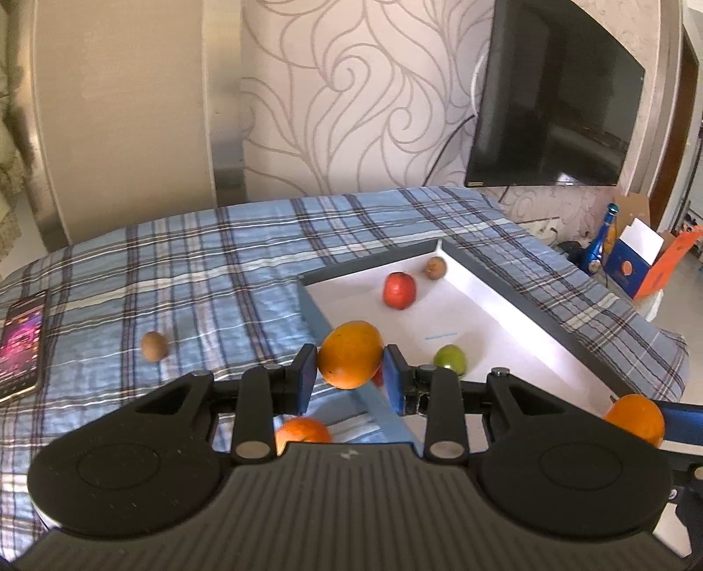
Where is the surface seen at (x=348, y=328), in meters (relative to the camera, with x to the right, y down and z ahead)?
(-0.001, 0.024, 0.149)

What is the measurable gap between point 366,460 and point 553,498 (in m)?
0.039

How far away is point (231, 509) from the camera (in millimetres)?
43

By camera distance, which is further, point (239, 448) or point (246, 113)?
point (246, 113)

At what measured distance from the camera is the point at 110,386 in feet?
0.694

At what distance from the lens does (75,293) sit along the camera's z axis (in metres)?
0.290

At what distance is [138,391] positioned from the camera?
214 mm

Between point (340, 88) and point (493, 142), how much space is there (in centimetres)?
34.1

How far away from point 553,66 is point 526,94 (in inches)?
5.15

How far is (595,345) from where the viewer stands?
0.900 feet

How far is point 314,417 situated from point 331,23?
0.567 meters

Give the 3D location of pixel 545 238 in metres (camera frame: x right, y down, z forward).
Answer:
(0.726, -0.139, 1.065)

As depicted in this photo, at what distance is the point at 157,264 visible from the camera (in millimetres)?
340

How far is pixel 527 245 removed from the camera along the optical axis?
1.460 ft

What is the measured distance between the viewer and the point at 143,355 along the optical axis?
243 mm

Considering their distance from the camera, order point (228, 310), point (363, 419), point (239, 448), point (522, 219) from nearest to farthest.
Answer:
point (239, 448)
point (363, 419)
point (228, 310)
point (522, 219)

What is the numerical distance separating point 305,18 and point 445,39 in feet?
0.950

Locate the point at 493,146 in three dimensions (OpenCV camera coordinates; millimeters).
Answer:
(305, -277, 620)

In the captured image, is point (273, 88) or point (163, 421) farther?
point (273, 88)

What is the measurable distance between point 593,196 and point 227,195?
1.396m

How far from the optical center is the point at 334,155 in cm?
59.2

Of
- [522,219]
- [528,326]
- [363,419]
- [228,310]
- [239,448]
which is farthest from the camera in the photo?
[522,219]

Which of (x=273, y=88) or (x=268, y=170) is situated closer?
(x=273, y=88)
